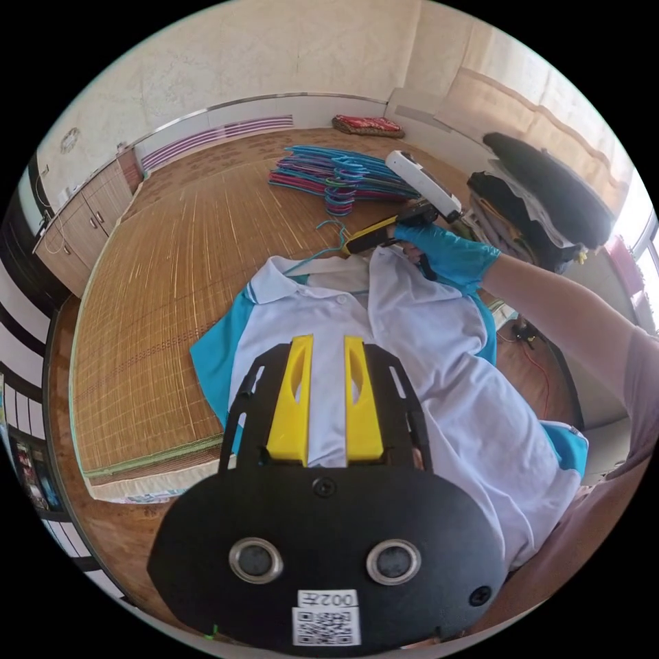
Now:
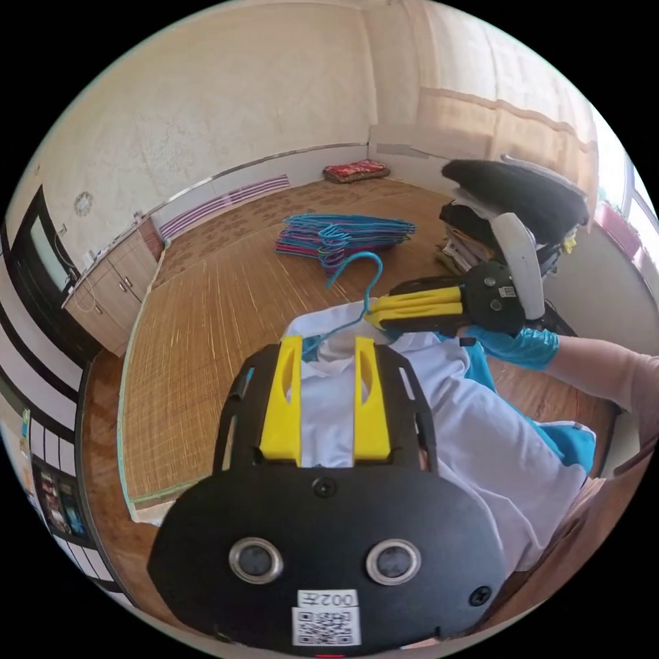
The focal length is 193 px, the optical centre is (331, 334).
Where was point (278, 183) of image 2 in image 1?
[281, 122]
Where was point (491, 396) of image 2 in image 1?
[504, 382]
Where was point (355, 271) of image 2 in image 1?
[364, 216]
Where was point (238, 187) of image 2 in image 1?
[236, 121]
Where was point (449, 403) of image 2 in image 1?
[466, 382]
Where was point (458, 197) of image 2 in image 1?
[494, 169]
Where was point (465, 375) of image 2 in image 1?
[481, 354]
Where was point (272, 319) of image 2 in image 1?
[255, 253]
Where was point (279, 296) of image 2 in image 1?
[266, 228]
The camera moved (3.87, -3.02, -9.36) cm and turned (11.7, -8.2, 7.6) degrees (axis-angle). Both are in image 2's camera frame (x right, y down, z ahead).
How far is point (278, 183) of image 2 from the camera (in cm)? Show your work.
Same point in image 1: (281, 122)
Lens distortion: too large to triangulate
Depth ≈ 143.7 cm
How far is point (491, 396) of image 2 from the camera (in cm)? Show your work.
Same point in image 1: (504, 382)
Lens distortion: too large to triangulate
Depth ≈ 26.9 cm
